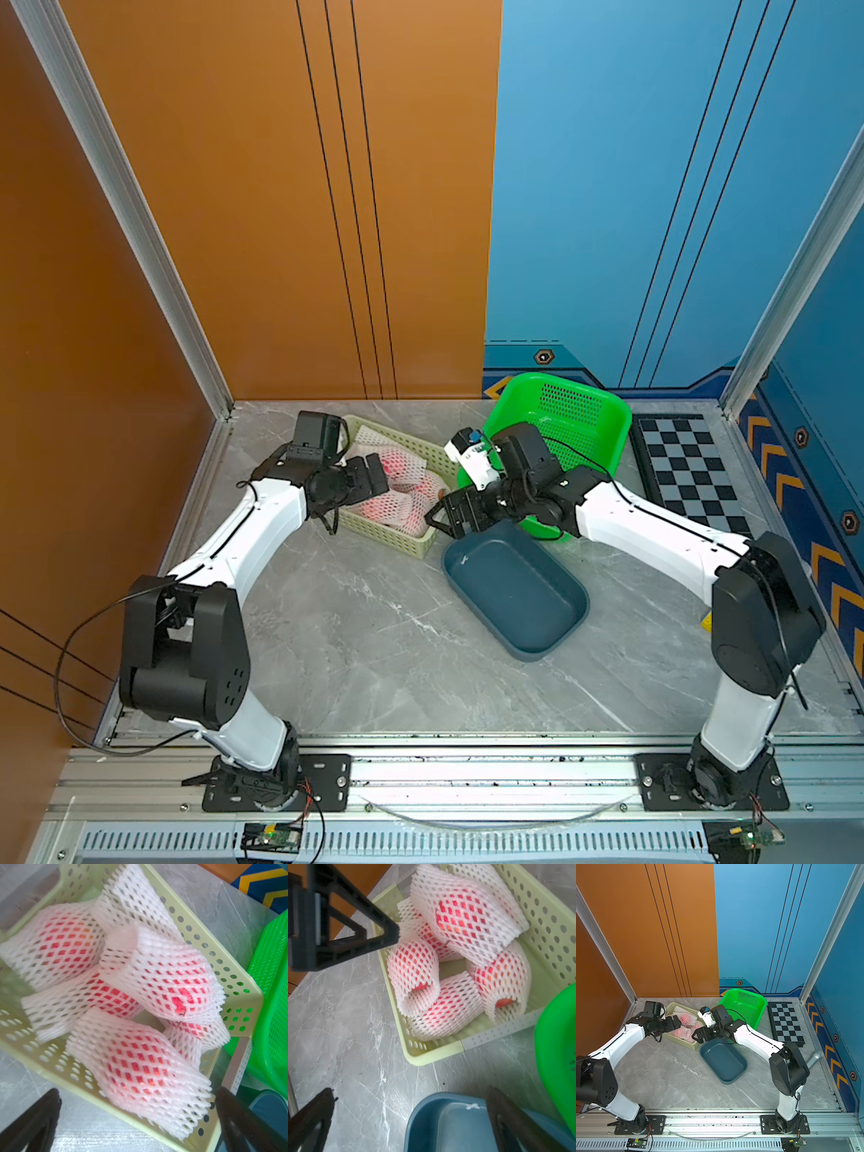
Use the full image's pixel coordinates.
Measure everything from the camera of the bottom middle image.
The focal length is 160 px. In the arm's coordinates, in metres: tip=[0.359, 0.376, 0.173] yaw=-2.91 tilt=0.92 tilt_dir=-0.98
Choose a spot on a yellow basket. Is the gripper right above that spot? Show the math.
Yellow basket: at (434, 1056)
Where the gripper would land: (458, 1083)
Error right in the image ≈ -0.009 m
Error up in the image ≈ 0.029 m
Image right, in the arm's axes = (cos(yaw), sin(yaw)) = (cos(-2.91), sin(-2.91)) = (-0.973, -0.230)
Image up, in the arm's axes = (-sin(yaw), cos(yaw)) = (0.230, -0.973)
Move = error right · image right + error up · image up = -0.009 · (-0.973, -0.230) + 0.029 · (0.230, -0.973) = (0.015, -0.026) m
Target = tip + move = (0.359, 0.376) + (0.015, -0.026) = (0.374, 0.350) m
Length of the move = √(0.015² + (-0.026)²) = 0.030 m
Lined up (within 0.02 m)? 0.030 ≥ 0.02, so no
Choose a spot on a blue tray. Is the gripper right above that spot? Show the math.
Blue tray: at (434, 1125)
Where the gripper would land: (458, 1083)
Error right in the image ≈ -0.036 m
Error up in the image ≈ -0.050 m
Image right, in the arm's axes = (cos(yaw), sin(yaw)) = (cos(-2.91), sin(-2.91)) = (-0.973, -0.230)
Image up, in the arm's axes = (-sin(yaw), cos(yaw)) = (0.230, -0.973)
Move = error right · image right + error up · image up = -0.036 · (-0.973, -0.230) + (-0.050) · (0.230, -0.973) = (0.024, 0.057) m
Target = tip + move = (0.359, 0.376) + (0.024, 0.057) = (0.383, 0.433) m
Length of the move = √(0.024² + 0.057²) = 0.062 m
Lined up (within 0.02 m)? 0.062 ≥ 0.02, so no
